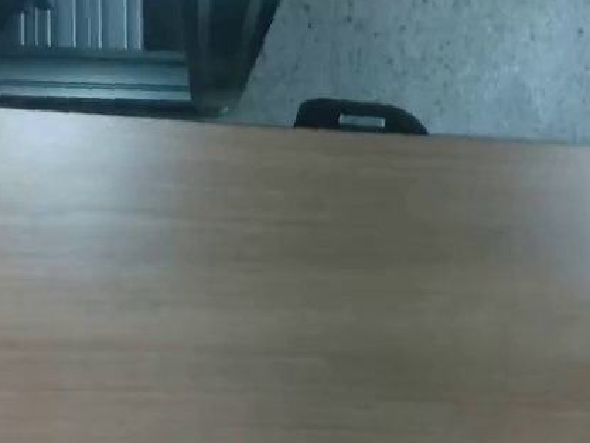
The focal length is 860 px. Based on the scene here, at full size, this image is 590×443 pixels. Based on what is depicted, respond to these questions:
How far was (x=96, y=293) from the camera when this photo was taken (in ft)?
1.660

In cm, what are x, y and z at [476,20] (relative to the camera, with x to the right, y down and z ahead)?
(25.2, -27.9, 123.0)

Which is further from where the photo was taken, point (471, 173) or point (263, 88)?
point (263, 88)

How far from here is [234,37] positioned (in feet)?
2.138

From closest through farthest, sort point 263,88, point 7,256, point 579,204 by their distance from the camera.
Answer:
point 7,256, point 579,204, point 263,88

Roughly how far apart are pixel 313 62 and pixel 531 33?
311mm

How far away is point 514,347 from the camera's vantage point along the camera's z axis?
0.534m

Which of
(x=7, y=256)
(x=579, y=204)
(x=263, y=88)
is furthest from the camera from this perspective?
(x=263, y=88)

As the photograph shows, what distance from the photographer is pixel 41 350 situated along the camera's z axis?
1.652ft

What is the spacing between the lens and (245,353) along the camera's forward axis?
0.516 metres

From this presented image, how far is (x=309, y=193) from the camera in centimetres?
51.7

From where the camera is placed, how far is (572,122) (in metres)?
1.250

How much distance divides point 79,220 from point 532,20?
2.986 ft

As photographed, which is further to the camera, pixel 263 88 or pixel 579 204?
pixel 263 88

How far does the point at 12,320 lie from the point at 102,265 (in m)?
0.061

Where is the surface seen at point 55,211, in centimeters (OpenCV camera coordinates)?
(-13.8, -0.6, 50.2)

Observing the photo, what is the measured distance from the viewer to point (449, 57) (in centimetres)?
122.7

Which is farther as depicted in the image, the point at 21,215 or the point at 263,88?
the point at 263,88

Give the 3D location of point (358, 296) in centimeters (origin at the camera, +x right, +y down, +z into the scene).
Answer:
(3.9, 4.6, 52.3)

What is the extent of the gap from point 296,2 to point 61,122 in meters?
0.752

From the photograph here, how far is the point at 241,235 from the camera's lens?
0.514 m

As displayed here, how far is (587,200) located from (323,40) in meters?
0.724

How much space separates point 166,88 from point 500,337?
0.626 metres
